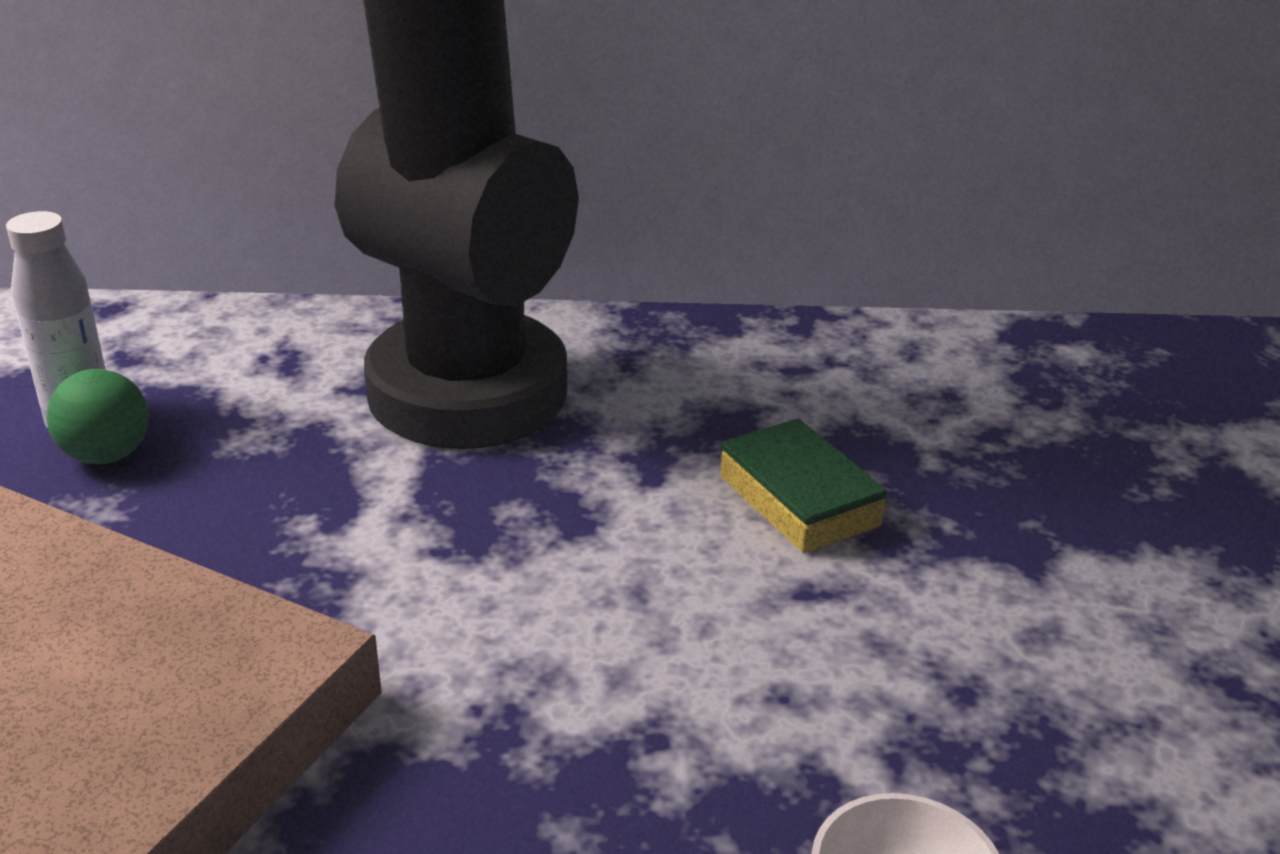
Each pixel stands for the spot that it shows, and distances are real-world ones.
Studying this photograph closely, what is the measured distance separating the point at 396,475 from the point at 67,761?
28.7cm

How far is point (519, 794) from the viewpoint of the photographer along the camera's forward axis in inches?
24.24

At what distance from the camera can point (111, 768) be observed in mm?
572

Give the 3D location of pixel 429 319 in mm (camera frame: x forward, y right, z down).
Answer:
(829, -128, -65)

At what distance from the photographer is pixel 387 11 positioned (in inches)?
28.38

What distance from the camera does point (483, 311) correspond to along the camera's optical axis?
2.711 ft

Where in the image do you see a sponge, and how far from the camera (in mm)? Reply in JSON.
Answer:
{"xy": [802, 484], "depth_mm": 778}

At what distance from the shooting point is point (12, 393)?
89.0 centimetres

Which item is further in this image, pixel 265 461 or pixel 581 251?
pixel 581 251

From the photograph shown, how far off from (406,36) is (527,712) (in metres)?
0.358

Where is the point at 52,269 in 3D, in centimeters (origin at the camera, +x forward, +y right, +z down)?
(79.9, -34.3, -9.2)

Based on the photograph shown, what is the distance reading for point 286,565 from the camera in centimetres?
74.8

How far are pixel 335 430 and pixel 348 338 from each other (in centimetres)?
11.9

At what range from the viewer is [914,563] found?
762 millimetres

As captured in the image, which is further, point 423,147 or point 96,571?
point 423,147

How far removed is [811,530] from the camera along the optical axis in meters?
0.758

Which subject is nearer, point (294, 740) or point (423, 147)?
point (294, 740)

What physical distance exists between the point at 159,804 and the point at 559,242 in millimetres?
409
